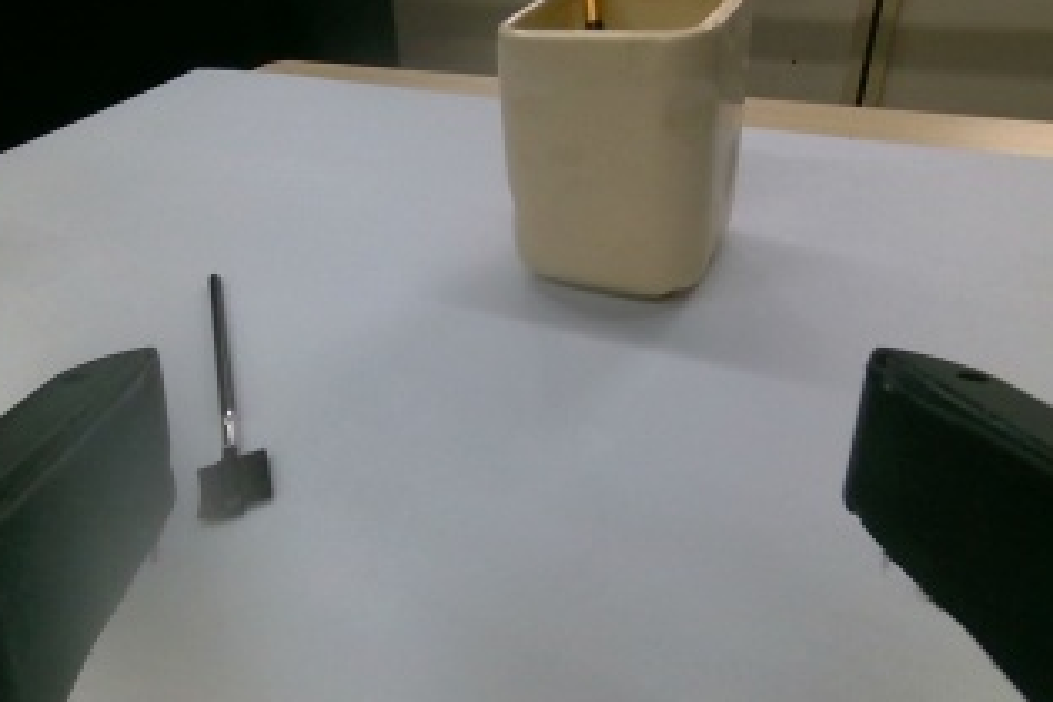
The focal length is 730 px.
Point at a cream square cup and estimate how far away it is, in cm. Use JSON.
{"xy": [623, 95], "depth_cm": 25.0}
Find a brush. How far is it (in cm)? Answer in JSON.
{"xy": [590, 1], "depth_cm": 30.5}
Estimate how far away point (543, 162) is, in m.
0.283
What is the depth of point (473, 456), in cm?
24.7
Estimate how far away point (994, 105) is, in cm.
124.2
